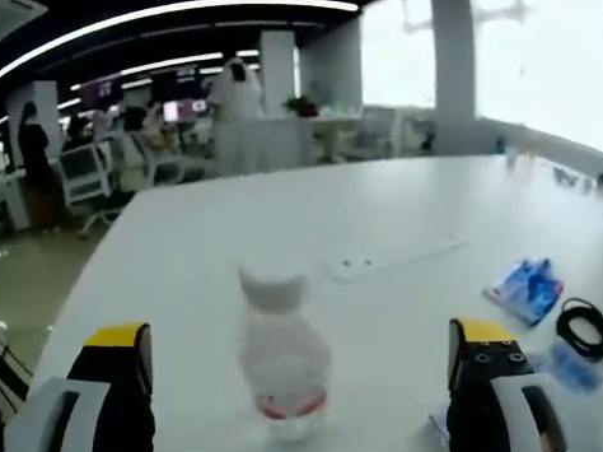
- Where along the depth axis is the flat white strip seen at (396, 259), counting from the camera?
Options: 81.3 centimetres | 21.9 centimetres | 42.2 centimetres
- 42.2 centimetres
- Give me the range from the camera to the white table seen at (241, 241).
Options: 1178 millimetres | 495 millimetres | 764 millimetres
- 495 millimetres
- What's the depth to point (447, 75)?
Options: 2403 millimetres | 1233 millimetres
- 2403 millimetres
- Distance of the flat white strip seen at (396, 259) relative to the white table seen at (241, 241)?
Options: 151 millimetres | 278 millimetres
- 278 millimetres
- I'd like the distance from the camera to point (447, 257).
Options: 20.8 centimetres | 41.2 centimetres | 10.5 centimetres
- 41.2 centimetres
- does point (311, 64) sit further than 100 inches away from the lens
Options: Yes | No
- Yes
